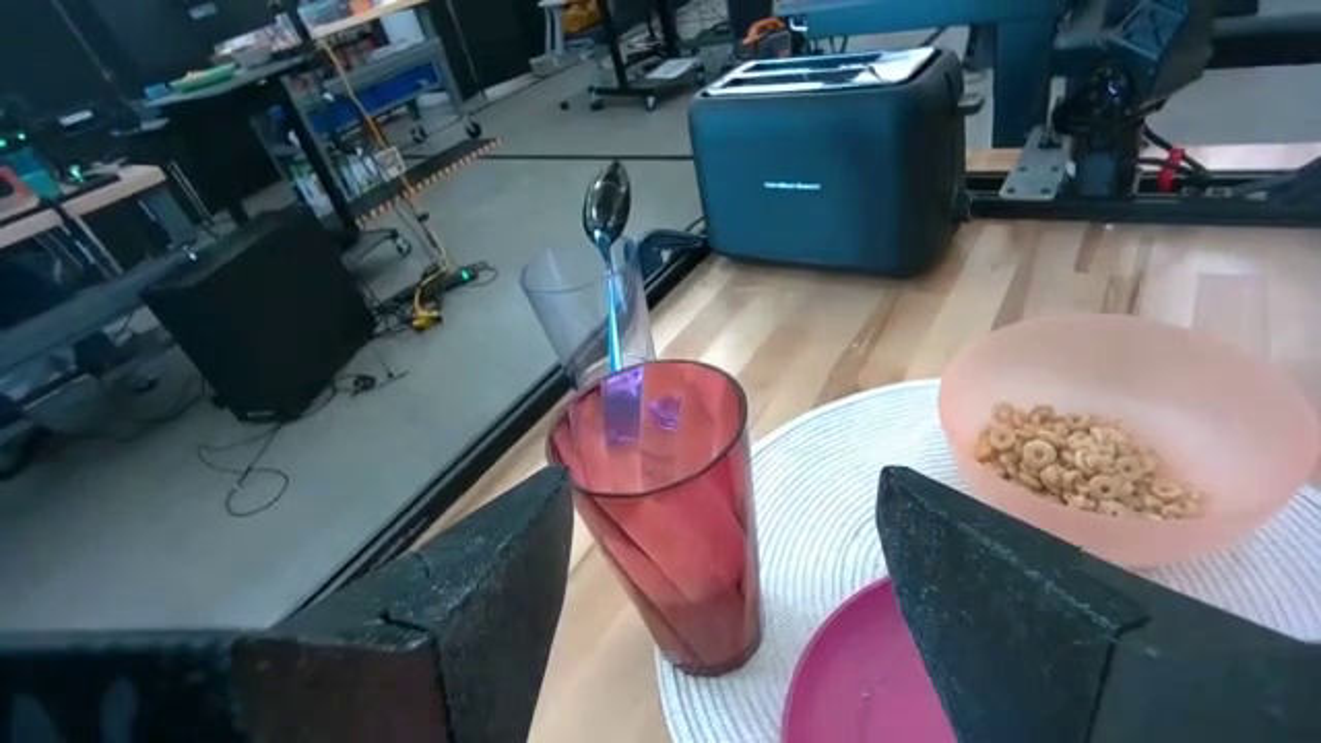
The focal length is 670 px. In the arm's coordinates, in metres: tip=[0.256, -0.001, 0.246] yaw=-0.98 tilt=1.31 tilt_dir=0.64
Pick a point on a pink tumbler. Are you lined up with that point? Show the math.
Pink tumbler: pixel (671, 506)
Where the gripper would land if lowered vertically: below the picture
Offset right in the picture: about -0.029 m
Offset up in the picture: about 0.111 m
Picture right, in the arm's axes = (cos(yaw), sin(yaw)) = (cos(-0.98), sin(-0.98)) = (0.557, -0.830)
Picture up, in the arm's axes = (-sin(yaw), cos(yaw)) = (0.830, 0.557)
Move = offset right * picture right + offset up * picture up = -0.029 * (0.557, -0.830) + 0.111 * (0.830, 0.557) = (0.076, 0.086) m
Target = tip + move = (0.256, -0.001) + (0.076, 0.086) = (0.332, 0.085) m
Distance to move = sqrt(0.076^2 + 0.086^2) = 0.115 m
Lined up (within 0.02 m)? 0.115 >= 0.02, so no
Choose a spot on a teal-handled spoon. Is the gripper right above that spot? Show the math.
Teal-handled spoon: pixel (611, 269)
Where the gripper would land if lowered vertically: below the picture
Offset right in the picture: about -0.072 m
Offset up in the picture: about 0.349 m
Picture right, in the arm's axes = (cos(yaw), sin(yaw)) = (cos(-0.98), sin(-0.98)) = (0.557, -0.830)
Picture up, in the arm's axes = (-sin(yaw), cos(yaw)) = (0.830, 0.557)
Move = offset right * picture right + offset up * picture up = -0.072 * (0.557, -0.830) + 0.349 * (0.830, 0.557) = (0.250, 0.254) m
Target = tip + move = (0.256, -0.001) + (0.250, 0.254) = (0.506, 0.253) m
Distance to move = sqrt(0.250^2 + 0.254^2) = 0.356 m
Lined up (within 0.02 m)? 0.356 >= 0.02, so no
